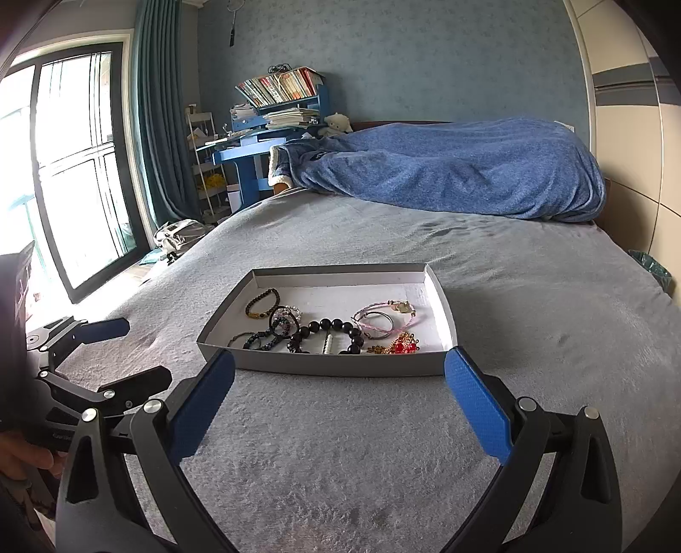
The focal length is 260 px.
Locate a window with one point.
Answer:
(72, 170)

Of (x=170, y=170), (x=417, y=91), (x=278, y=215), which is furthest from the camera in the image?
(x=170, y=170)

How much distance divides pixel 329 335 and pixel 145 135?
2.055 m

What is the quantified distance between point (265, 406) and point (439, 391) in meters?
0.175

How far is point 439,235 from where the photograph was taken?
0.588 metres

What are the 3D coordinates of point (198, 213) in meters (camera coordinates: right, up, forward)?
(-1.170, 0.557, 1.947)

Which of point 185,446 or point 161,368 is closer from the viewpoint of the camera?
point 185,446

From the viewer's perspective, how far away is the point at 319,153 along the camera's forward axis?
1087 millimetres

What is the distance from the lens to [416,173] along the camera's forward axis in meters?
0.870

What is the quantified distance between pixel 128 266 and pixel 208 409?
2.232m

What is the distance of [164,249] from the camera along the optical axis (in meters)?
1.452

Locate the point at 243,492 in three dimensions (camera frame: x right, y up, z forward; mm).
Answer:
(-76, -174, 150)

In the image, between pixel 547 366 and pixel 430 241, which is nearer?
pixel 547 366

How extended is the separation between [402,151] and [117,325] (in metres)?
1.154

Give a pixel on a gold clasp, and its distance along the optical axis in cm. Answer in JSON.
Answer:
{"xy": [255, 315], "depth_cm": 36.2}

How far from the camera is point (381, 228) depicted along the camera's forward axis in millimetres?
653

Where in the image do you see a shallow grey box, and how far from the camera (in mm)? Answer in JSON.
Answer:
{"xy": [341, 367], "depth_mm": 252}

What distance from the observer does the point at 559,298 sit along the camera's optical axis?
1.057ft

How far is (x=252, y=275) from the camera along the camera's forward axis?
1.406ft

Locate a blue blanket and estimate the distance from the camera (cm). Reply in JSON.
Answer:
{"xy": [447, 170], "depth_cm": 82.2}

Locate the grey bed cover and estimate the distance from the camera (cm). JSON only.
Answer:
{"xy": [532, 298], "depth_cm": 33.9}

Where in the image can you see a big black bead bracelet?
(330,335)

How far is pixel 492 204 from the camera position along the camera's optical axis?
75.4 centimetres
